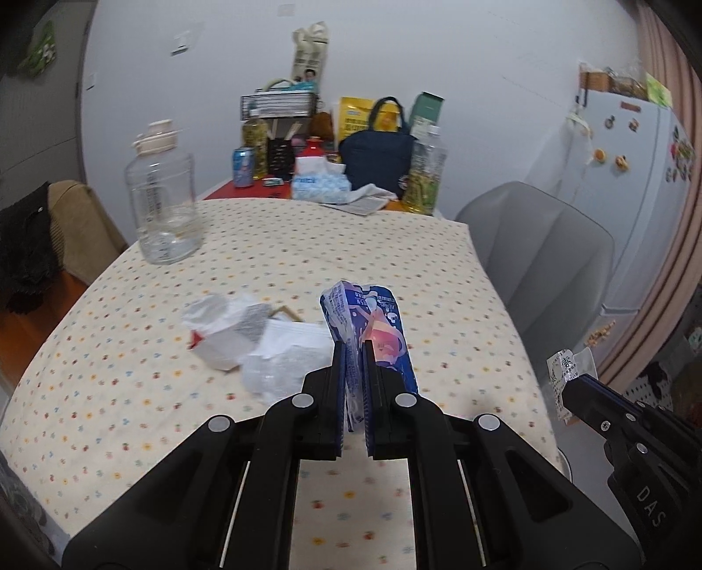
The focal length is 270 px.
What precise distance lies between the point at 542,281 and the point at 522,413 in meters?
0.470

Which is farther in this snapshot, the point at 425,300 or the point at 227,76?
the point at 227,76

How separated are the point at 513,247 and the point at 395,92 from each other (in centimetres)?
70.6

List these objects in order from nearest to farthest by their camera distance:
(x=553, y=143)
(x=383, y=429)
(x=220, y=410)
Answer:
(x=383, y=429), (x=220, y=410), (x=553, y=143)

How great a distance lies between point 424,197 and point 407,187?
53 millimetres

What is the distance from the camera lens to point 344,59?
75.7cm

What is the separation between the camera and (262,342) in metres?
0.240

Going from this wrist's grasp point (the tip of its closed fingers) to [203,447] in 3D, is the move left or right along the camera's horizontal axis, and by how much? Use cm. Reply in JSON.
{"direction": "left", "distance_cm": 4.0}

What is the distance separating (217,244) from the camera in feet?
1.429

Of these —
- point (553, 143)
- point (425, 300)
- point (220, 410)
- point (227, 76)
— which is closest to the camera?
point (220, 410)

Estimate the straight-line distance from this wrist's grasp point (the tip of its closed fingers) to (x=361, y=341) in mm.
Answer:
13

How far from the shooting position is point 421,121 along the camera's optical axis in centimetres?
83.5

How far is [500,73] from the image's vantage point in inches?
28.50

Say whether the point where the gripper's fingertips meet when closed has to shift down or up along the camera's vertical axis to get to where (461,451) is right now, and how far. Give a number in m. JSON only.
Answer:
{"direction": "down", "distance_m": 0.017}

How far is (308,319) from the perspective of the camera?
0.315 m

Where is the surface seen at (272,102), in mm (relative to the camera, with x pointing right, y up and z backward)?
(-265, 605, -745)

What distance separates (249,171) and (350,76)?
547 millimetres

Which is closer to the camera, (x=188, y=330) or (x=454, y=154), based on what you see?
(x=188, y=330)

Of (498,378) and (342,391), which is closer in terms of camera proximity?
(342,391)

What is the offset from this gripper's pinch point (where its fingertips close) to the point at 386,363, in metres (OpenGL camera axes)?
(0.019, -0.009, -0.006)

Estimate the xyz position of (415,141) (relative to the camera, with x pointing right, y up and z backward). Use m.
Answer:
(0.161, 0.347, -0.597)

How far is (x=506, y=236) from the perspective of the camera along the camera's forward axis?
647 mm

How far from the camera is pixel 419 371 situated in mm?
270

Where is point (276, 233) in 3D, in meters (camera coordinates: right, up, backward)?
(-0.138, 0.088, -0.486)

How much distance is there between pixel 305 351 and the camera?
0.716 ft

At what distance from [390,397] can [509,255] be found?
0.709 meters

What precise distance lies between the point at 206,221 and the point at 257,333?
0.391 metres
